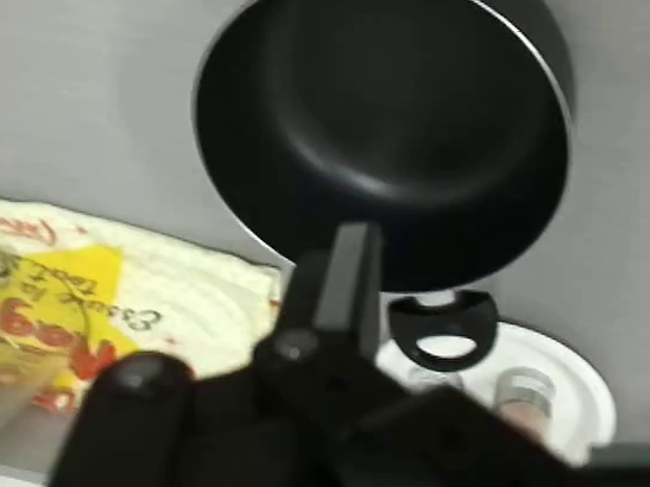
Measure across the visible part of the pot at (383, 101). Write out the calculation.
Real size ≈ 23.5 cm
Edges: (208, 47), (574, 101)
Size in the image = sqrt((574 - 208)^2 + (101 - 47)^2) = 370 px
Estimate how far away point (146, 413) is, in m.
0.100
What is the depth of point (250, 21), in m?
0.580
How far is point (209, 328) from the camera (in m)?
0.812
